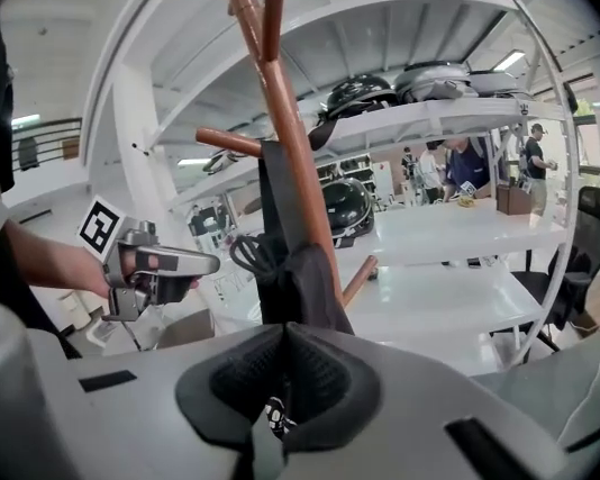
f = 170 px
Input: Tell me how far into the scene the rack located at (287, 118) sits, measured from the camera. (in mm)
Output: 148 millimetres.
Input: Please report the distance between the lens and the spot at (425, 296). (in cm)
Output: 81.4 centimetres.
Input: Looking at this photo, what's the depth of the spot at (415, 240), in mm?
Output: 592 millimetres.
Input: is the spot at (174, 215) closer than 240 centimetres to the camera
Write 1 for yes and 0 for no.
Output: 1
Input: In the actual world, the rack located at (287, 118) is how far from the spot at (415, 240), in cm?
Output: 64.1 centimetres.
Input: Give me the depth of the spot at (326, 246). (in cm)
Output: 19.5 centimetres.
